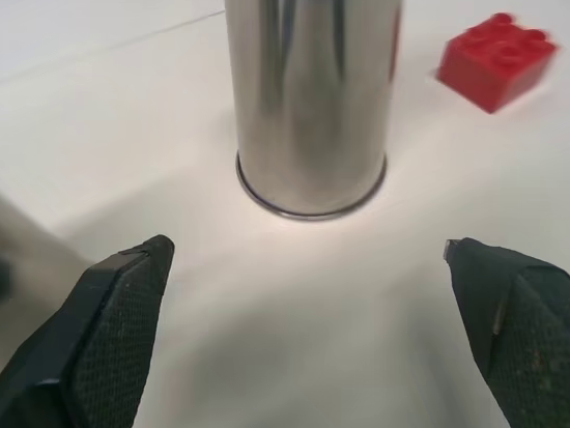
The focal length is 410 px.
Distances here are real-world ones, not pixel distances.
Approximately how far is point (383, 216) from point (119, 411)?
0.366 feet

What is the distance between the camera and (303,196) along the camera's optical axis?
0.497ft

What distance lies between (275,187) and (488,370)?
9.3 cm

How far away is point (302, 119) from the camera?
12.7cm

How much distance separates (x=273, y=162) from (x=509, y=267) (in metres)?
0.087

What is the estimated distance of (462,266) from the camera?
3.67 inches

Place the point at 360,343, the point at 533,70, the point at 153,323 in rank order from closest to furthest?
the point at 153,323 < the point at 360,343 < the point at 533,70

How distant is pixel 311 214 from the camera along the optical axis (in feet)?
0.516

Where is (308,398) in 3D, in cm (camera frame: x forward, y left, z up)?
(11.0, -0.6, -5.0)

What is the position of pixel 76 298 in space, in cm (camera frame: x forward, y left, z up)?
(6.7, 3.5, -1.4)

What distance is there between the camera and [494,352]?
0.259ft

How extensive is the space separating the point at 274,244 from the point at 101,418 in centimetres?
9.4

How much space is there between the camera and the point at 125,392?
0.234 ft

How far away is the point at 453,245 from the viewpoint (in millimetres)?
99

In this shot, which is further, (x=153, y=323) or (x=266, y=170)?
(x=266, y=170)

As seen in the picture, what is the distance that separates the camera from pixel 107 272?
7.4 cm

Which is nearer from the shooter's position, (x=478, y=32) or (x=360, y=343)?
(x=360, y=343)

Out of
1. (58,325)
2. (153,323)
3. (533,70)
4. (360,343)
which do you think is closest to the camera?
(58,325)

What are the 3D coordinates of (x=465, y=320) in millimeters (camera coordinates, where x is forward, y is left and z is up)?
(91, -40, -24)

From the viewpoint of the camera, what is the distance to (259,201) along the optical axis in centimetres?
16.2

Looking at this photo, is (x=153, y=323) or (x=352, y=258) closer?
(x=153, y=323)
